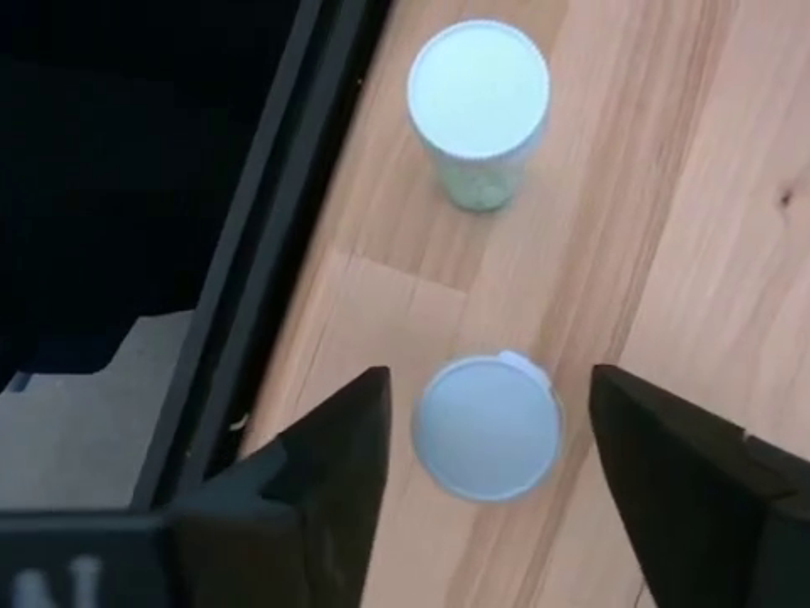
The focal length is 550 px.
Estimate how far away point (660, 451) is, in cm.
7.9
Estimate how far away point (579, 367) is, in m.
0.155
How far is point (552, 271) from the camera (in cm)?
15.7
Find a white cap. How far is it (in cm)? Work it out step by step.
Position in the image: (486, 416)
Opposite edges: (414, 426), (561, 426)
Apparent size = 561 - 414 = 147 px
Physical size ≈ 2.6 cm
Distance = focal length × physical size / apparent size = 550 × 2.6 / 147 = 9.7 cm
